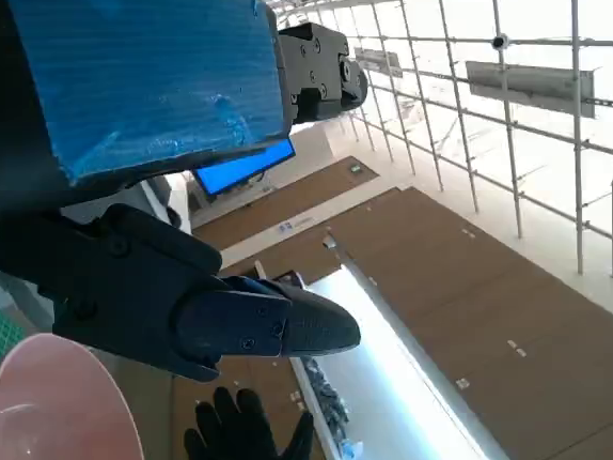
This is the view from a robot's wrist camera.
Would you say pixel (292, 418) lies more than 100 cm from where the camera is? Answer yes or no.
yes
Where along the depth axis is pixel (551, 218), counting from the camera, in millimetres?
3386
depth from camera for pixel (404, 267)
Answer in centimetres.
331.9
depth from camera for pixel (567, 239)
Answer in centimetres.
316.2
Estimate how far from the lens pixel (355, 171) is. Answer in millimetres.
5107
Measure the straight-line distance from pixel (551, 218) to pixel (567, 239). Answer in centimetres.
27.4
